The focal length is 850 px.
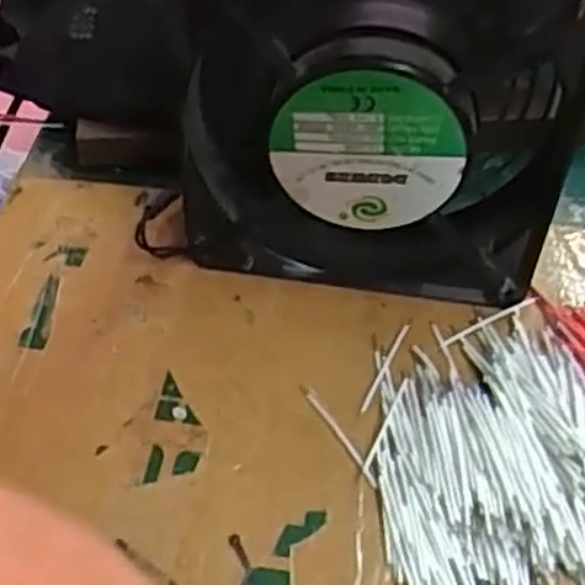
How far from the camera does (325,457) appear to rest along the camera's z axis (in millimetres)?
264

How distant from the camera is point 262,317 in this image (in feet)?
1.003

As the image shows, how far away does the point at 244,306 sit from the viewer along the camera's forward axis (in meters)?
0.310

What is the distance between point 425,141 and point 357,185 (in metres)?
0.028

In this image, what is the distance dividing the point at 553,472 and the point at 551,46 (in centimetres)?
12.0

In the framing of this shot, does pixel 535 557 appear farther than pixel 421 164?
No

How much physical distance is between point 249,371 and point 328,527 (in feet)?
0.204

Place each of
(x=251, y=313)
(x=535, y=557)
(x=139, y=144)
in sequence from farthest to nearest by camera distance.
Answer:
1. (x=139, y=144)
2. (x=251, y=313)
3. (x=535, y=557)

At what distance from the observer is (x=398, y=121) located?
0.257 meters

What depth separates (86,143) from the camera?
348 millimetres

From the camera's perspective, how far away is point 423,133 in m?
0.259

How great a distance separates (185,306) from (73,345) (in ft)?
0.140

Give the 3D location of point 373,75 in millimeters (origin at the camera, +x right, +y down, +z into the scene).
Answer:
(23, -62, 248)

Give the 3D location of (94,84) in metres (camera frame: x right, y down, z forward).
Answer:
(-0.087, -0.091, 0.369)

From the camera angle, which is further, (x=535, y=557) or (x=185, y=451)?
(x=185, y=451)

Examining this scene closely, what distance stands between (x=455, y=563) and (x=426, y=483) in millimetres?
24

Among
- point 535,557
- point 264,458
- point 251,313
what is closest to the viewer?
point 535,557

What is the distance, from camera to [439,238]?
1.022 ft

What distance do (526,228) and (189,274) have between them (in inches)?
4.73

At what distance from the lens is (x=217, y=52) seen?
0.875 feet

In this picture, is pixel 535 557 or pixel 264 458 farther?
pixel 264 458

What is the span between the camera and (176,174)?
0.350m

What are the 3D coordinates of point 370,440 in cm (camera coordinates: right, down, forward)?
(2.4, 4.6, 26.6)
